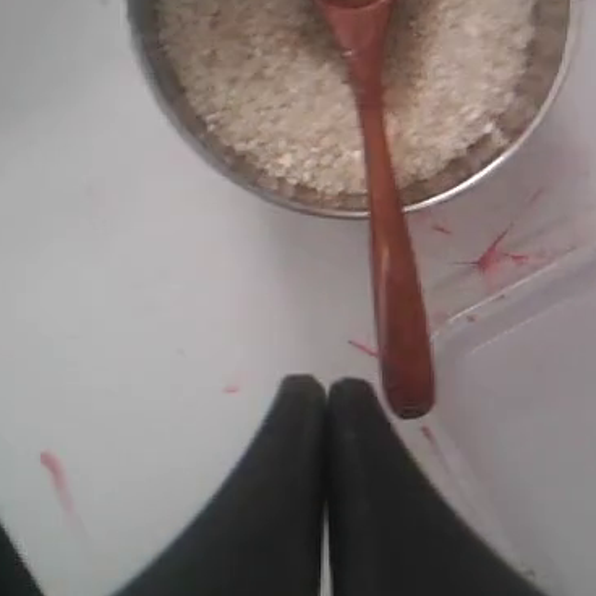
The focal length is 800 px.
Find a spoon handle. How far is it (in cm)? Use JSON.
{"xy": [402, 334], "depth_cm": 22.3}
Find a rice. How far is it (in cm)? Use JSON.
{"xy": [251, 51], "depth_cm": 26.1}
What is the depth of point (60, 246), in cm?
32.0
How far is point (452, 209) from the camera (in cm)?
31.5
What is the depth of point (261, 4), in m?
0.260
